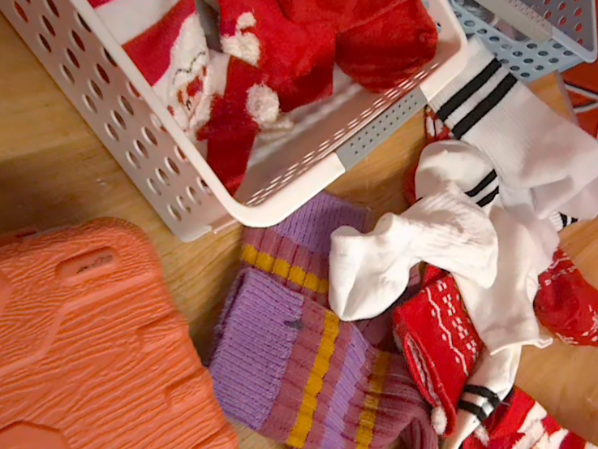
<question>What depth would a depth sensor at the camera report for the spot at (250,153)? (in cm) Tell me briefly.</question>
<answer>Approximately 29.7 cm.</answer>
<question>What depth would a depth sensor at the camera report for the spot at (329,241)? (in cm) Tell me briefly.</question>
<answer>Approximately 35.4 cm.</answer>
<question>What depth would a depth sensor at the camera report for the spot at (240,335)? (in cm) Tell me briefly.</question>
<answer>Approximately 29.7 cm.</answer>
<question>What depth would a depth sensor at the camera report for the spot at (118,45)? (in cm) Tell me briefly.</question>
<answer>Approximately 23.3 cm.</answer>
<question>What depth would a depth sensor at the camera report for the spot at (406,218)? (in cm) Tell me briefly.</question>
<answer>Approximately 33.1 cm.</answer>
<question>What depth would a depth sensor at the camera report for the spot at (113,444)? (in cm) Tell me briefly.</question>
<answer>Approximately 22.4 cm.</answer>
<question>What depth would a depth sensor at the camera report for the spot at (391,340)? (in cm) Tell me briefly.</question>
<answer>Around 36.4 cm.</answer>
